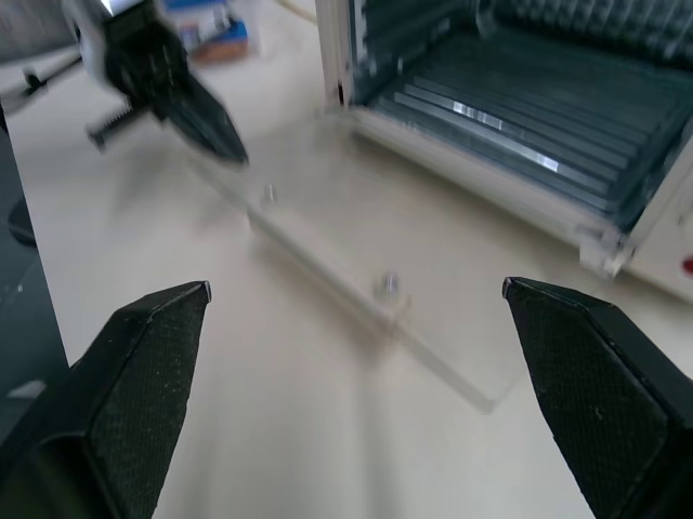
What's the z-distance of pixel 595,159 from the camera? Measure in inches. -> The depth is 11.4 in.
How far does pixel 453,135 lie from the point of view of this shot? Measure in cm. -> Depth: 32.3 cm.
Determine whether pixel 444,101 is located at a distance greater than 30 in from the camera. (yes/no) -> No.
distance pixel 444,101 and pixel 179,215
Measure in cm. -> ~23.6 cm
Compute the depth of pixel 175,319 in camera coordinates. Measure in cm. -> 8.4 cm from the camera.
